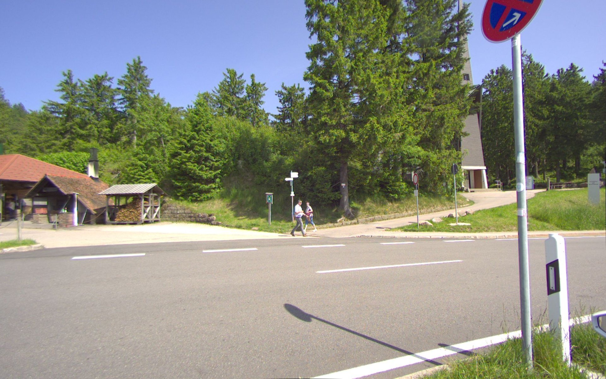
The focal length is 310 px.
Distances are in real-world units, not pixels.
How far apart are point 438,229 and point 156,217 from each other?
20.1 m

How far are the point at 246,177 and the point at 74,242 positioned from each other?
52.2 feet

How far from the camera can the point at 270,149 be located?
27145 mm

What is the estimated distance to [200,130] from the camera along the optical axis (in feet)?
85.5

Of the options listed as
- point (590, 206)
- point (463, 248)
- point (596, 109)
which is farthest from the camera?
point (596, 109)

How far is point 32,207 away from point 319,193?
22670 mm

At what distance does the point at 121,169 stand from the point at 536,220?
108 ft

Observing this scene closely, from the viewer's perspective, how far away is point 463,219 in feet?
57.9

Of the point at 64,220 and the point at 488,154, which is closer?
the point at 64,220

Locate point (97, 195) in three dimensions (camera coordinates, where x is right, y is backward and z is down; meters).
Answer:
(-16.72, -24.98, 0.25)

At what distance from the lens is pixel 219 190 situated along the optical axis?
2561 cm

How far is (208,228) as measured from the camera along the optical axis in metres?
19.0

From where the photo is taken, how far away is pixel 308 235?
45.2 feet

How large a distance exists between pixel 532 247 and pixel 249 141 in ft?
73.2

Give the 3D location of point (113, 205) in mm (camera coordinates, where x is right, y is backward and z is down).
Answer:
(-14571, -23576, 995)

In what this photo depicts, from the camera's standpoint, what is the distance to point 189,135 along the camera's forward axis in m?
25.0

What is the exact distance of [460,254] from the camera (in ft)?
27.3

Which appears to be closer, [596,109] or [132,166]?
[132,166]

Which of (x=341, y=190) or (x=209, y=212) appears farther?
(x=209, y=212)

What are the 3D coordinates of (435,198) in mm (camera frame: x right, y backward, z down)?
(10405, -24946, 541)

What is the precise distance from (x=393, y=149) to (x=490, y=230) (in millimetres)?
7404

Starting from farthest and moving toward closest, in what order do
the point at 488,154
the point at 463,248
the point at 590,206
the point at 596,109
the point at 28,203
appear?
the point at 488,154 → the point at 596,109 → the point at 28,203 → the point at 590,206 → the point at 463,248

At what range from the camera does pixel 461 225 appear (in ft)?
54.2
